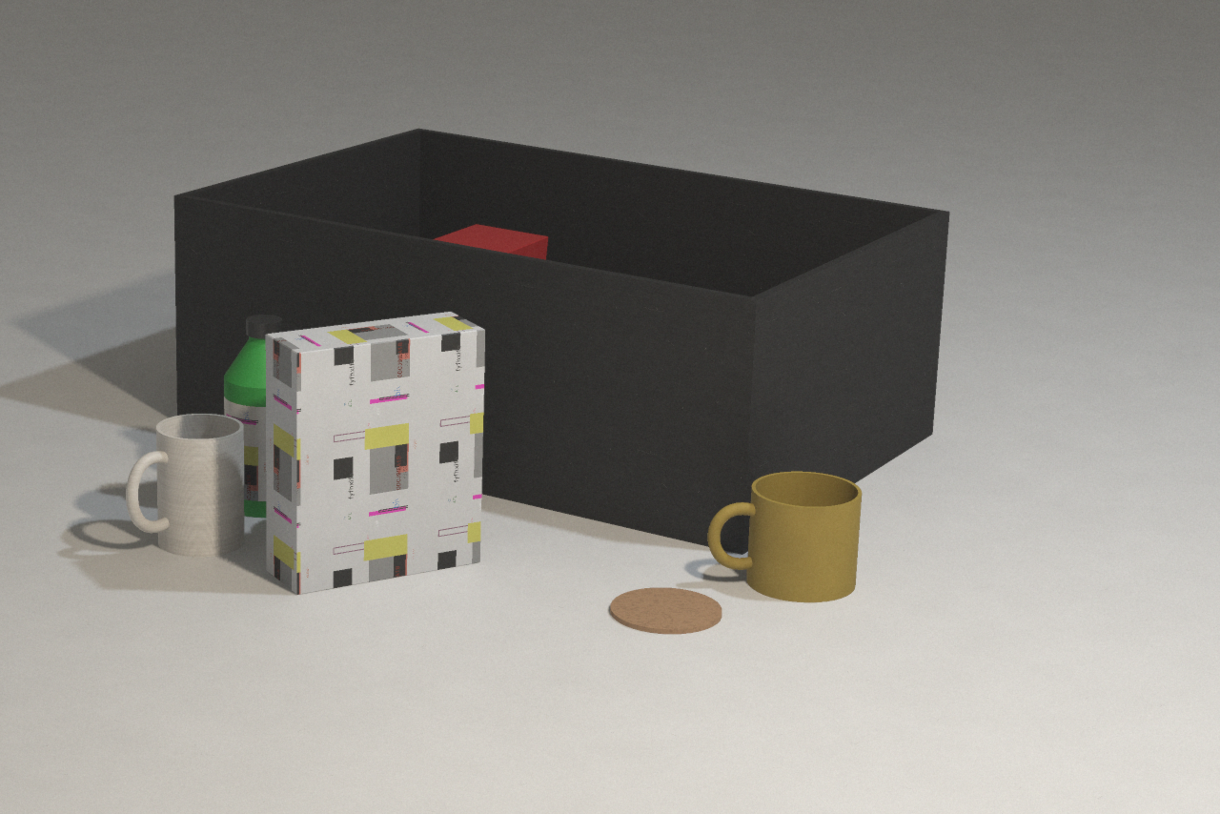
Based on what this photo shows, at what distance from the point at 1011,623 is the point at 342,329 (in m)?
0.577

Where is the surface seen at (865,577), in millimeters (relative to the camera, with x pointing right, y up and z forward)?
(210, -140, 2138)

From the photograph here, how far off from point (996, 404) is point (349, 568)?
812 millimetres

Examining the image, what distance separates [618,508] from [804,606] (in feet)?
0.749

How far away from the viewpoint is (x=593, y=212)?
2.631 meters

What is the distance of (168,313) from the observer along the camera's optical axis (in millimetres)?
2821

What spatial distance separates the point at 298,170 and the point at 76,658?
0.750 metres

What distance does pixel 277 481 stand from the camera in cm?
205.9

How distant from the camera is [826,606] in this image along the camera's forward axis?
2.072m

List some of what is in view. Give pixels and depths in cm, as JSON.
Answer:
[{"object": "mug", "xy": [194, 485], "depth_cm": 210.8}, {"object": "coaster", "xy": [666, 610], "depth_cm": 204.2}]

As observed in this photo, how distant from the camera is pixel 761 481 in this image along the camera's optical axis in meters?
2.117

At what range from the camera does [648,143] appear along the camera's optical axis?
12.377 ft

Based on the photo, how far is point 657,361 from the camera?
7.129 feet

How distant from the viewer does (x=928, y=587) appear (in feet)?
6.957

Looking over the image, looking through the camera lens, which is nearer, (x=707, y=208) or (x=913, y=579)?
(x=913, y=579)

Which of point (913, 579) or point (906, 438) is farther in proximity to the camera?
point (906, 438)

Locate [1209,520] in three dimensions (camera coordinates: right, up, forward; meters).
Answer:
(0.529, -0.101, 2.300)

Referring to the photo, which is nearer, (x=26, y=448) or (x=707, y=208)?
(x=26, y=448)
